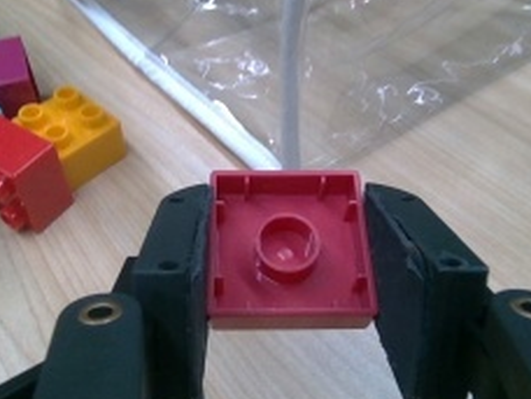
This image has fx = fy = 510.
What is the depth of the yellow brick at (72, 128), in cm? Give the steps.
True size ≈ 3.6 cm
Edge pixels: (47, 99), (106, 167)
Size in the image = √((106 − 47)² + (167 − 99)²) = 90 px
Distance from the camera = focal length × true size ÷ size in the image = 510 × 3.6 ÷ 90 = 20.4 cm
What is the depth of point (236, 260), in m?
0.10
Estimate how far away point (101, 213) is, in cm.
19.3
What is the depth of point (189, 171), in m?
0.21
